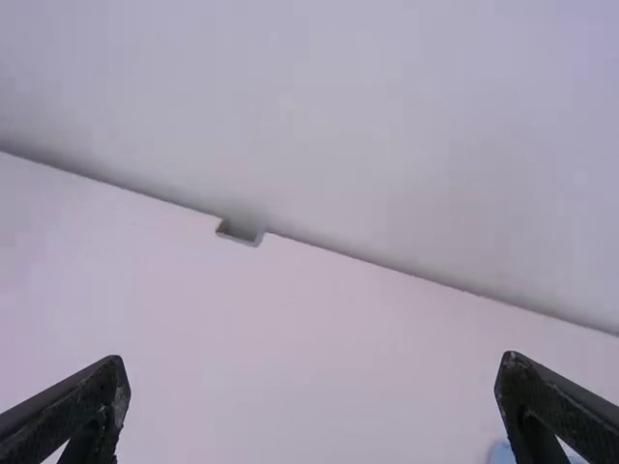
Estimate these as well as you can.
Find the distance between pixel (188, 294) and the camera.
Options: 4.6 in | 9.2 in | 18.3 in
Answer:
18.3 in
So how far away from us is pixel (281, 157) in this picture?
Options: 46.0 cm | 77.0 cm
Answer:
46.0 cm
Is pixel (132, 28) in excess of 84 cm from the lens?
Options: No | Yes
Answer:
No
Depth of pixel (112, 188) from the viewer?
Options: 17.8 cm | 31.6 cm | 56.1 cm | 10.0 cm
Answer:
56.1 cm
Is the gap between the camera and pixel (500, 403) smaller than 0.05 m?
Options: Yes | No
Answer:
No
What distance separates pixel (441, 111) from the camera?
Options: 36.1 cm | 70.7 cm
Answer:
36.1 cm
